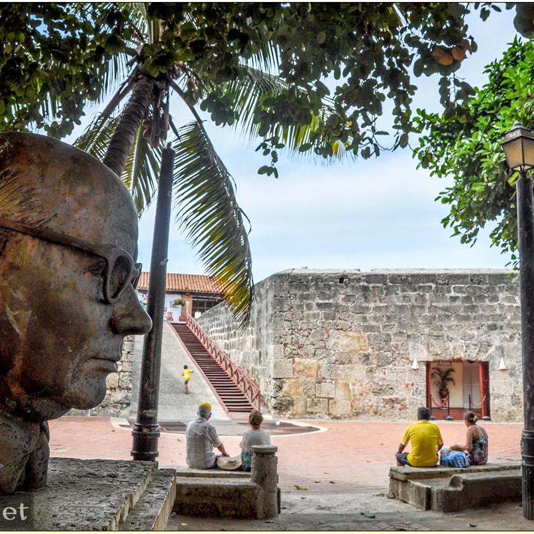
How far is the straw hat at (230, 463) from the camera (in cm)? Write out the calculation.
Opposite edges: (216, 463), (242, 462)
Physical size ≈ 28.7 cm
Size in pixels = √((242 − 216)² + (463 − 462)²) = 26 px
Focal length ≈ 590 px
Depth = focal length × physical size / size in pixels = 590 × 28.7 / 26 = 651.3 cm
